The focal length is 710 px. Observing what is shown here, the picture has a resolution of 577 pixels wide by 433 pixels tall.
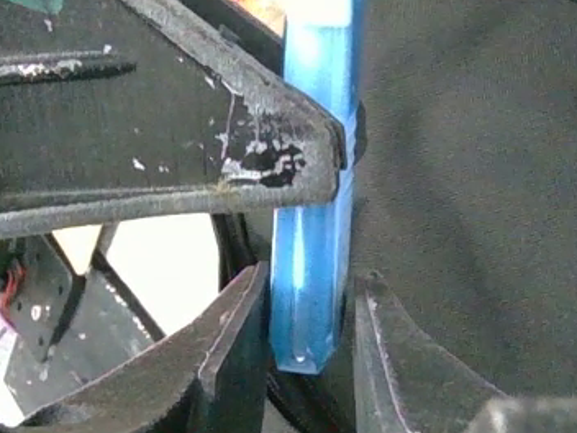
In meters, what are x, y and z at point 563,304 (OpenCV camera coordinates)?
(0.085, 0.027, 0.216)

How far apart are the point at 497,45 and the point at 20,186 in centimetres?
17.6

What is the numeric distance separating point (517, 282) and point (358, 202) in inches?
2.44

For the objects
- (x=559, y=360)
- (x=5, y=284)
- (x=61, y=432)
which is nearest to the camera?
(x=61, y=432)

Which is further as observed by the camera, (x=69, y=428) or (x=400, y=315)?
(x=400, y=315)

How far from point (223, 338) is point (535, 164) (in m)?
0.156

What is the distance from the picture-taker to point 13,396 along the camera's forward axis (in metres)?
0.516

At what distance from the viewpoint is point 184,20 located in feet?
0.340

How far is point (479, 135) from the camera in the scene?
237mm

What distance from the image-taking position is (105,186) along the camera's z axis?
113 millimetres

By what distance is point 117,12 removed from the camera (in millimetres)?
105

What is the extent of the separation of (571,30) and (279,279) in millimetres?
154

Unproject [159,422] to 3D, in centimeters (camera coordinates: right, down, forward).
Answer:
(-1.2, 1.9, 6.8)

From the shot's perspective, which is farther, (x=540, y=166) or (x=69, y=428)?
(x=540, y=166)

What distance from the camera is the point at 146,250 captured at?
42.4 centimetres

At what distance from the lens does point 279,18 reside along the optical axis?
0.334 m

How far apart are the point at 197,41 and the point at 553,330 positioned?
0.526 feet

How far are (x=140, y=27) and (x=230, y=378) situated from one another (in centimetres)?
5.2

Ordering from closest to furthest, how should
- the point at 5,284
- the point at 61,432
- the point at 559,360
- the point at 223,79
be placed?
the point at 61,432 < the point at 223,79 < the point at 559,360 < the point at 5,284

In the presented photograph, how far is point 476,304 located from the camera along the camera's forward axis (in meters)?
0.233

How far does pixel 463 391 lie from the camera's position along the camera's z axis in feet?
0.265

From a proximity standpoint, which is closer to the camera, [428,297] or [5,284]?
[428,297]

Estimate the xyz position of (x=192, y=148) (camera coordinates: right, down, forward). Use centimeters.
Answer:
(-1.4, -1.0, 11.0)
